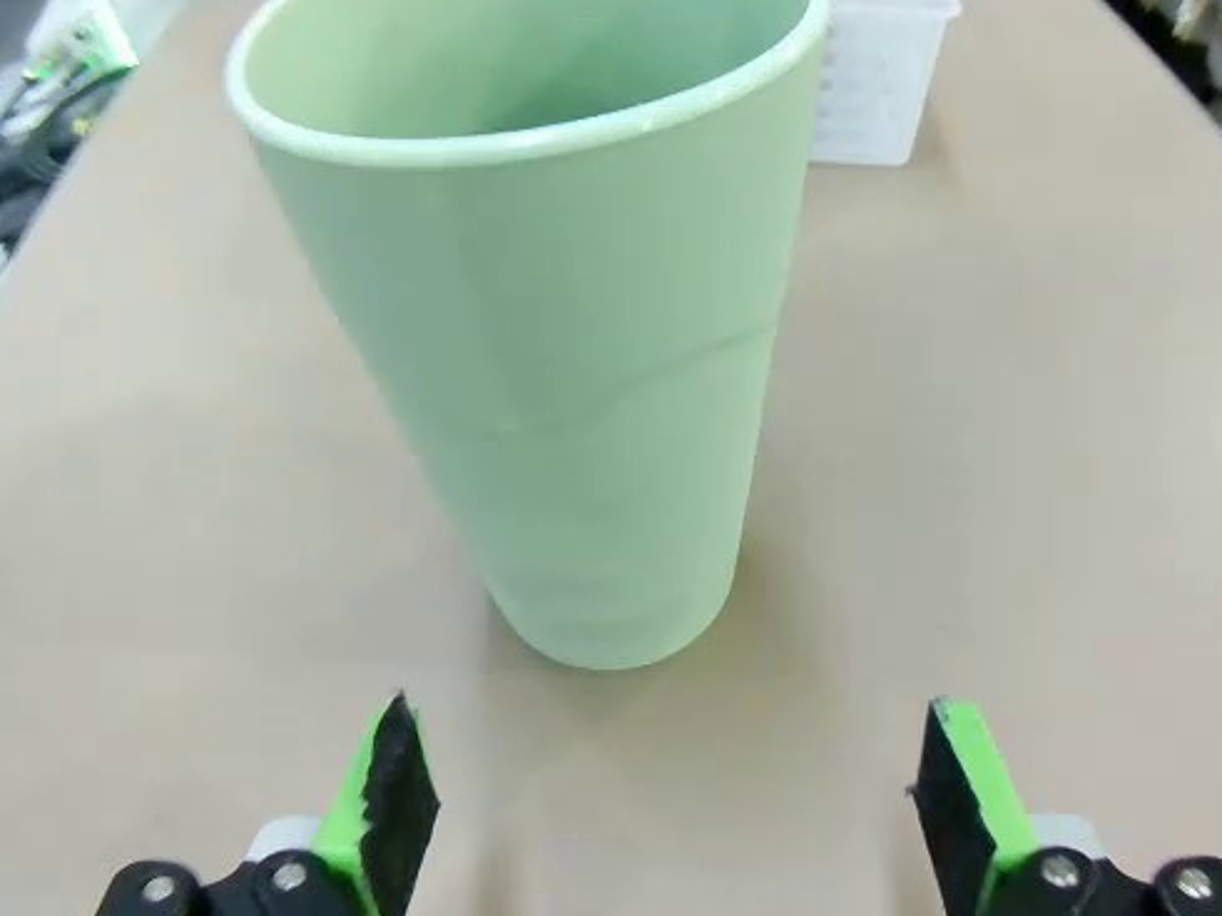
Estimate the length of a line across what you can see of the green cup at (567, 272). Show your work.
Real size ≈ 7.2 cm
Edges: (371, 371), (809, 151)
Size in the image = √((809 - 371)² + (371 - 151)²) = 490 px
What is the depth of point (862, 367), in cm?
28.0
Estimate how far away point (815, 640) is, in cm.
22.5
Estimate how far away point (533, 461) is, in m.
0.139
